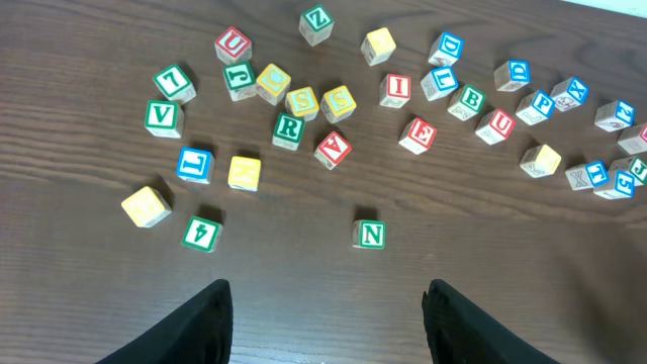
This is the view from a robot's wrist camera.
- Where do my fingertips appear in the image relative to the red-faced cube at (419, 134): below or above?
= below
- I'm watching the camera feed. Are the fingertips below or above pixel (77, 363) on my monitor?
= above
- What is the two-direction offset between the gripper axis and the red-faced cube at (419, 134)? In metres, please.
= 0.111 to the right, 0.050 down
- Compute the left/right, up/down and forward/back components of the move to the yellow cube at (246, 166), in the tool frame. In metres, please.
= 0.084 to the left, 0.065 down, 0.248 forward
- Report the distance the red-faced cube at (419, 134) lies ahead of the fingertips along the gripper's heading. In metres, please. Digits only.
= 0.307
